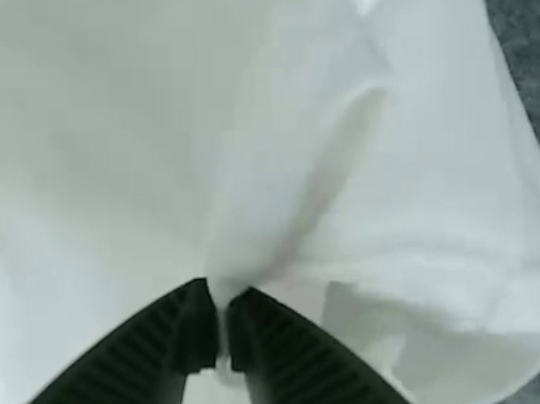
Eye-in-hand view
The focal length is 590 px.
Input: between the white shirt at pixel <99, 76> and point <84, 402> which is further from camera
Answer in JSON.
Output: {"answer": "white shirt at pixel <99, 76>"}
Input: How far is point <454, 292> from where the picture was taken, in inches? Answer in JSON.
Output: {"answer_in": 6.3}
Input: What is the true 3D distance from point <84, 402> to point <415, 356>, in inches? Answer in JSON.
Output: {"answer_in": 3.8}
